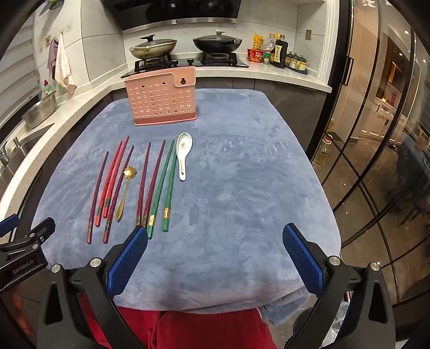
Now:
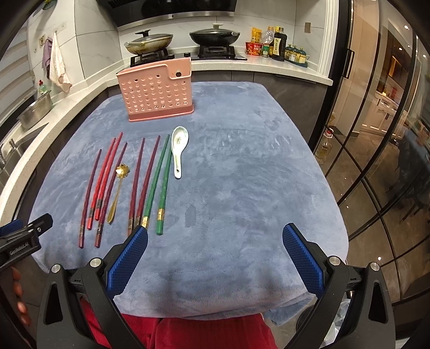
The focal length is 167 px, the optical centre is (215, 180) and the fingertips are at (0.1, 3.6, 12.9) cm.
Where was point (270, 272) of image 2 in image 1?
[266, 267]
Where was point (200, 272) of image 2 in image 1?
[202, 265]
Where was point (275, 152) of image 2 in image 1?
[273, 157]
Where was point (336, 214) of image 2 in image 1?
[329, 216]
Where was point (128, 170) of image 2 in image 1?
[136, 172]
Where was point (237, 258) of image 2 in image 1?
[236, 253]
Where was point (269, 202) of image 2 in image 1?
[266, 203]
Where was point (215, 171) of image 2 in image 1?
[217, 174]
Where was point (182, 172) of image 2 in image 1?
[186, 174]
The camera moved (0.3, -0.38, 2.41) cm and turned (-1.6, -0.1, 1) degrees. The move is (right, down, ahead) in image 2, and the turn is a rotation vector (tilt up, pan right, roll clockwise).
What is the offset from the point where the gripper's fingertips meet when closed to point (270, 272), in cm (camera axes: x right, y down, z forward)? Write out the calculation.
Same point in image 1: (266, 267)
Lens distortion: too large to triangulate
Estimated depth: about 17.8 cm
Right of the camera: about 6.9 cm
Down from the camera: about 11.6 cm
From the fingertips = (right, down, depth) - fingertips = (6.9, 11.6, 17.8) - (0.1, 3.6, 12.9) = (6.8, 8.0, 4.9) cm
Is that point where the fingertips would close? no
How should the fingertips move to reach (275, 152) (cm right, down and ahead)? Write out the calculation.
Same point in image 1: (273, 157)
Lens distortion: small
With the camera's turn undone = (273, 157) rotated by (1.6, 0.1, -1) degrees = (273, 151)
Disparity in x = 273 - 275 = -2 px, too small to triangulate
Estimated depth: about 31.7 cm
Right of the camera: about 12.0 cm
Down from the camera: about -5.7 cm
From the fingertips = (right, down, depth) - fingertips = (12.0, -5.7, 31.7) - (0.1, 3.6, 12.9) = (11.9, -9.3, 18.8) cm
Is that point where the fingertips would close? no
